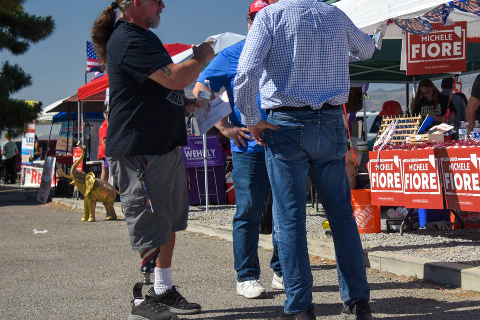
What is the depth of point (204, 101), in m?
4.20
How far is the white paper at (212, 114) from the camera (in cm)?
427.3
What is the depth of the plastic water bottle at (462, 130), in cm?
612.3
